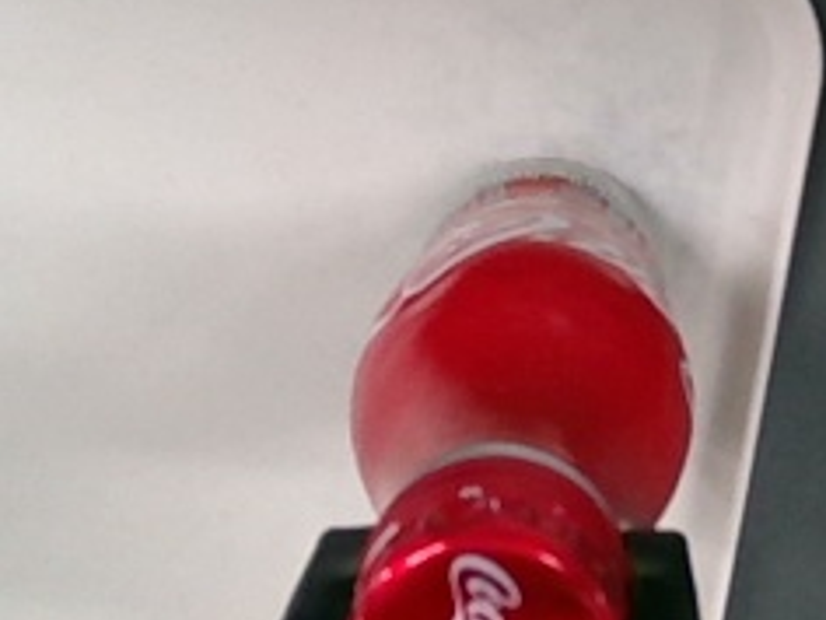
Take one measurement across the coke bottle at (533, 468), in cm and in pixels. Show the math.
Actual size: about 4.2 cm
Opposite edges: (359, 464), (678, 473)
Size in the image = sqrt((678 - 359)^2 + (473 - 464)^2) = 319 px
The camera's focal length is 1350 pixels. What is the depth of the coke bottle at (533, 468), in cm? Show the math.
Depth = focal length * actual size / size in the image = 1350 * 4.2 / 319 = 17.8 cm
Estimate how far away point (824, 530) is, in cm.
31.7
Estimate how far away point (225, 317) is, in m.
0.314
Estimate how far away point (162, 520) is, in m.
0.314
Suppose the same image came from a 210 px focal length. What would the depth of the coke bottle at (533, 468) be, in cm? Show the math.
Depth = focal length * actual size / size in the image = 210 * 4.2 / 319 = 2.8 cm
